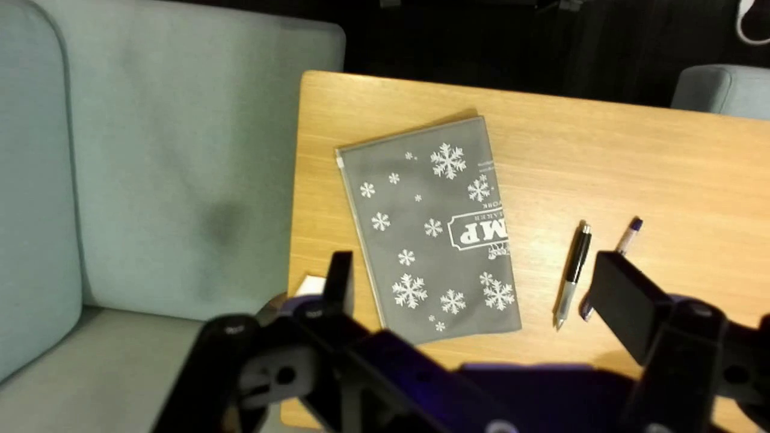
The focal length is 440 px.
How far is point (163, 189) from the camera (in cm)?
80.7
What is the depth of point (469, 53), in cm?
115.6
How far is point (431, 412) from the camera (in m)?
0.074
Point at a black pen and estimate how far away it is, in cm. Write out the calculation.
Location: (581, 242)
Edges: (559, 329), (586, 223)
Apparent size = √((586 - 559)² + (329 - 223)²) = 109 px
True size ≈ 14.1 cm
Distance = focal length × true size / apparent size = 440 × 14.1 / 109 = 56.9 cm
